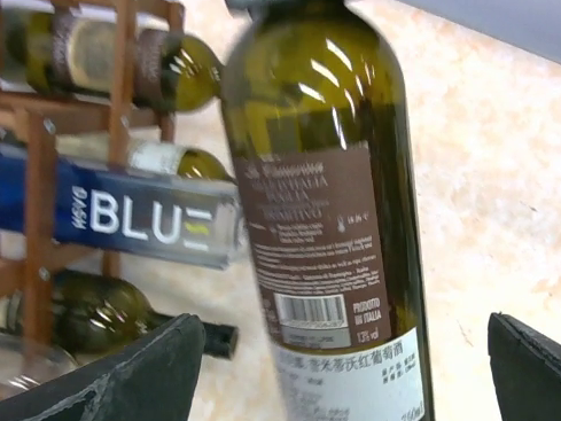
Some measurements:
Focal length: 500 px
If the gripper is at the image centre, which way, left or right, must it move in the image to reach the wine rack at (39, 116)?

Left

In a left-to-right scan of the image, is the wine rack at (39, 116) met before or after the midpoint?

Before

